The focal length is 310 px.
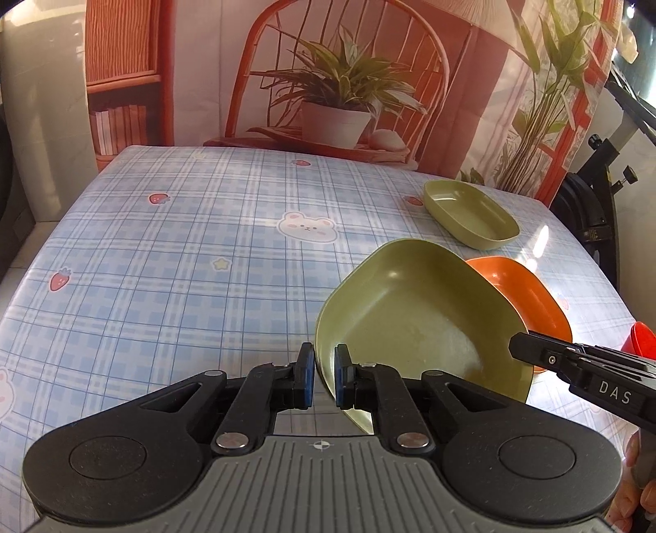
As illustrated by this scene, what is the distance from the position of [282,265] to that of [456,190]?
333 millimetres

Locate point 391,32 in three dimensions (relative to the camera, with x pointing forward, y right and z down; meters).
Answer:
(0.425, 0.128, -0.453)

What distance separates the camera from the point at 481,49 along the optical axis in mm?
441

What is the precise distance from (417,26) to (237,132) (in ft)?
1.38

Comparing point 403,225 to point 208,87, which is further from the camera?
point 208,87

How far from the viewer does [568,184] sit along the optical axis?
75.6cm

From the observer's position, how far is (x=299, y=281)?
290 mm

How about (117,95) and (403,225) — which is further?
(117,95)

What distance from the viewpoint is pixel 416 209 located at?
0.43m

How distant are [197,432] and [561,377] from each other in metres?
0.20

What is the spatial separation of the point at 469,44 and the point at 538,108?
0.27 metres

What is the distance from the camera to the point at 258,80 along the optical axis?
0.48 m

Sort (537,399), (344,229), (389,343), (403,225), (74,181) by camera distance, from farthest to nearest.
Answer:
(74,181) > (403,225) > (344,229) > (537,399) > (389,343)

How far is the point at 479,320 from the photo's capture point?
200mm

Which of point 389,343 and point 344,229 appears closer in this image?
point 389,343

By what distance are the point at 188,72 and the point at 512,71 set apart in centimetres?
68.1

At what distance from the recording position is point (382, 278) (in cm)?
20.8

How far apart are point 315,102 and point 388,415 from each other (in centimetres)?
58.9

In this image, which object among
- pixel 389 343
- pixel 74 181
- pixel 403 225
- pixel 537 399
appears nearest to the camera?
pixel 389 343

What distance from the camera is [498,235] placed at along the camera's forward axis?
0.42 m

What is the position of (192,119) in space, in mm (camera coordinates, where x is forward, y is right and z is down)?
(510, -257, -312)

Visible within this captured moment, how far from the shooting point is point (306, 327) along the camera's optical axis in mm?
254

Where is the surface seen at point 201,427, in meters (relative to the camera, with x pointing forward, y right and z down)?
(0.068, -0.031, 0.039)
